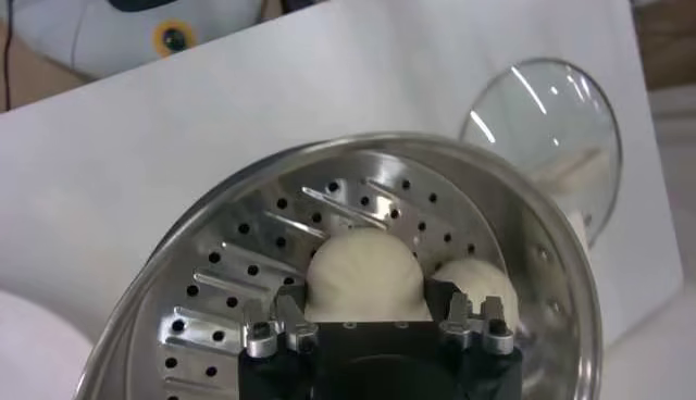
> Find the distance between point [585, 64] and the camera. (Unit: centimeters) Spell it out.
fifty centimetres
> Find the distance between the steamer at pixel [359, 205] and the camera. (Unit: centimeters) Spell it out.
twenty-five centimetres
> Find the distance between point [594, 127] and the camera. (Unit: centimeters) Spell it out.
fifty-one centimetres
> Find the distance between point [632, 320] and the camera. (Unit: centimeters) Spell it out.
fifty-seven centimetres
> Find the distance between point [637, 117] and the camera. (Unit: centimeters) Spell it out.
fifty-four centimetres
